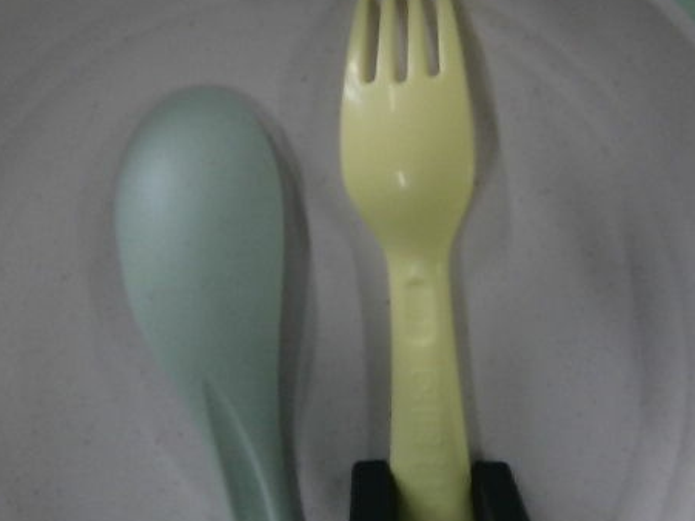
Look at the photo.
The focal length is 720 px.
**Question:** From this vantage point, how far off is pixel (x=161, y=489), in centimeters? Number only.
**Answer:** 16.0

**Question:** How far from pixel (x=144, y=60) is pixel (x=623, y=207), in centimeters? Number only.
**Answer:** 10.2

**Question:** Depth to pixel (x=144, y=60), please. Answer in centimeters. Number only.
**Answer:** 14.8

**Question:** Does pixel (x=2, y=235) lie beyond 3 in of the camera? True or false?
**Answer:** true

